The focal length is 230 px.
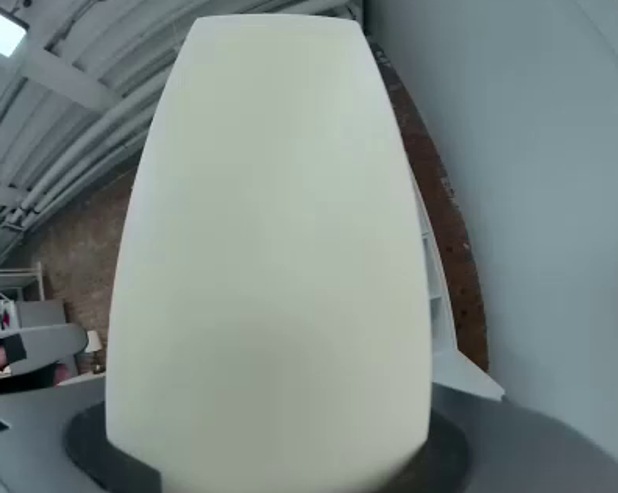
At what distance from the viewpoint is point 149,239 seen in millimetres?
55

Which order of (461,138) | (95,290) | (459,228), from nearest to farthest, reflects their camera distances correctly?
(461,138) < (459,228) < (95,290)

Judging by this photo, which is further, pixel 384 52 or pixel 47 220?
pixel 47 220

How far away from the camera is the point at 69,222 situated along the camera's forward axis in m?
1.683

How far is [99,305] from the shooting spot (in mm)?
1563

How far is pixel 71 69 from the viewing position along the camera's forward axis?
32.87 inches

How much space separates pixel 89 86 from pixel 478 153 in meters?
2.437

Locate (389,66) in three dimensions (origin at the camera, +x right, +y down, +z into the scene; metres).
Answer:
(0.592, -1.207, 1.362)

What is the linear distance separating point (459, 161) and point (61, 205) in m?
3.519

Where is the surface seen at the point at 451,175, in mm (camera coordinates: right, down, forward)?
(820, -390, 1245)

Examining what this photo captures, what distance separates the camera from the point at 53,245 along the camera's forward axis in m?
1.711

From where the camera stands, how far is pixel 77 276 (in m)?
1.622

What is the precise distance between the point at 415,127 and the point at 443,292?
3.235 ft

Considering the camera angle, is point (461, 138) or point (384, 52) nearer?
point (461, 138)

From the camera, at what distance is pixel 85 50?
827mm

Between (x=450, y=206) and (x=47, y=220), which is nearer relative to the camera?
(x=450, y=206)

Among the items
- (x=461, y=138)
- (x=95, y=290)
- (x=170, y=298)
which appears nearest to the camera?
(x=170, y=298)

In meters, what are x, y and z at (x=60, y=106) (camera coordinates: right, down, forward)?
(-1.931, -1.132, 1.056)

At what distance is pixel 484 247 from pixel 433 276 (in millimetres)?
426

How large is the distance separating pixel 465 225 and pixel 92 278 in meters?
2.879

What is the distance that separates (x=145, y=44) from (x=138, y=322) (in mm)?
2038

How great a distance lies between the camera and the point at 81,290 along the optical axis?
1.604 m

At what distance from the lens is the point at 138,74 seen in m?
1.243
